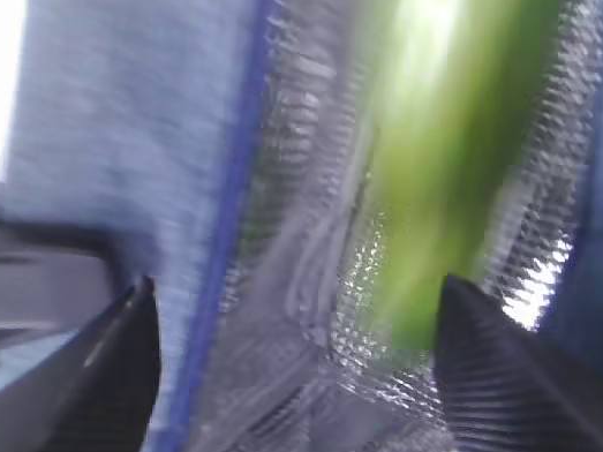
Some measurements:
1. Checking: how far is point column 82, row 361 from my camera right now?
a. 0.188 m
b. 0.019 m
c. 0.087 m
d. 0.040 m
c.
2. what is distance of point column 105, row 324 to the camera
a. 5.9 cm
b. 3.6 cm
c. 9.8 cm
c.
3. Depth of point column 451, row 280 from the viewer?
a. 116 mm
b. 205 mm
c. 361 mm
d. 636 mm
a.
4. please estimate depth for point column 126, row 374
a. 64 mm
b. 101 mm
b.
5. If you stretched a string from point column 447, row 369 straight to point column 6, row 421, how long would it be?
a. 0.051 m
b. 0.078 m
b.
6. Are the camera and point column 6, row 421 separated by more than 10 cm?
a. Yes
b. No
b.
